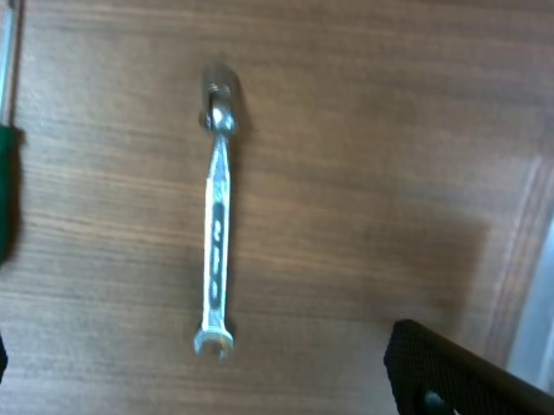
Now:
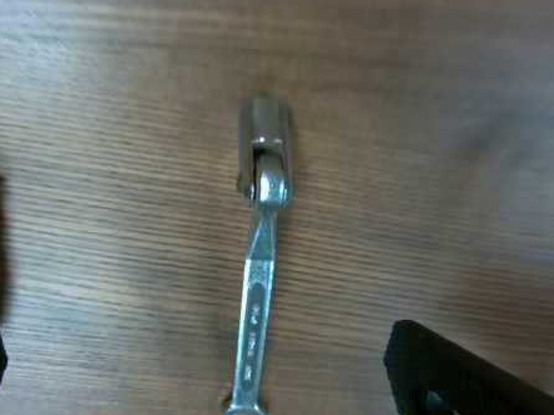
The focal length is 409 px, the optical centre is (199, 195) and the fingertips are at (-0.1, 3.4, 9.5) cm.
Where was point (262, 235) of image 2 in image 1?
[218, 156]
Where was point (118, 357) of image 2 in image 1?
[108, 289]
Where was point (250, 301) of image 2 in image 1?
[212, 218]
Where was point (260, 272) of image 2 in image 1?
[219, 192]
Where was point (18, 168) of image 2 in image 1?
[35, 124]
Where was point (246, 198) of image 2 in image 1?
[205, 130]
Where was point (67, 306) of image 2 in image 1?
[67, 241]
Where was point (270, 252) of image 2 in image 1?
[225, 173]
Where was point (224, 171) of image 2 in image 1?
[192, 126]
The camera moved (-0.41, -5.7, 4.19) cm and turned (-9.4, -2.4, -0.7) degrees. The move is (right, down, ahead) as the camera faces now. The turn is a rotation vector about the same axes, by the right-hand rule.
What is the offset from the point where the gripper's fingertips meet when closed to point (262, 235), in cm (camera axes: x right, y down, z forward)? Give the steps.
In image 1: (218, 156)
Lens distortion: small
Without the rotation = (218, 156) rotated by (9.4, 2.4, 0.7) degrees = (237, 87)
Parallax in y = 87 - 235 = -148 px
Pixels from centre = 87 - 195 = -108 px
Depth = (focal length × move down - pixels from centre × move ahead) / parallax = (409 × (-5.7) - (-108) × 4.19) / (-148) = (-2331.3 - (-452.52)) / (-148) = -1878.78 / (-148) = 12.7 cm
Right of the camera = (x - centre x) × depth / focal length = (262 - 199) × 12.7 / 409 = 2.0 cm
Down from the camera = (y - centre y) × depth / focal length = (235 - 195) × 12.7 / 409 = 1.2 cm
Offset = (right, down, depth) - fingertips = (2.0, 1.2, 12.7) - (-0.1, 3.4, 9.5) = (2.1, -2.2, 3.2) cm
Between the fingers? no
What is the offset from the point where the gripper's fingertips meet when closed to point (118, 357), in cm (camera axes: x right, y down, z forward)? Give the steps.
In image 1: (108, 289)
Lens distortion: small
Without the rotation = (108, 289) rotated by (9.4, 2.4, 0.7) degrees = (127, 219)
Parallax in y = 219 - 357 = -138 px
Pixels from centre = 219 - 195 = 24 px
Depth = (focal length × move down - pixels from centre × move ahead) / parallax = (409 × (-5.7) - 24 × 4.19) / (-138) = (-2331.3 - 100.56) / (-138) = -2431.86 / (-138) = 17.6 cm
Right of the camera = (x - centre x) × depth / focal length = (118 - 199) × 17.6 / 409 = -3.5 cm
Down from the camera = (y - centre y) × depth / focal length = (357 - 195) × 17.6 / 409 = 7.0 cm
Offset = (right, down, depth) - fingertips = (-3.5, 7.0, 17.6) - (-0.1, 3.4, 9.5) = (-3.4, 3.6, 8.1) cm
Between the fingers? no
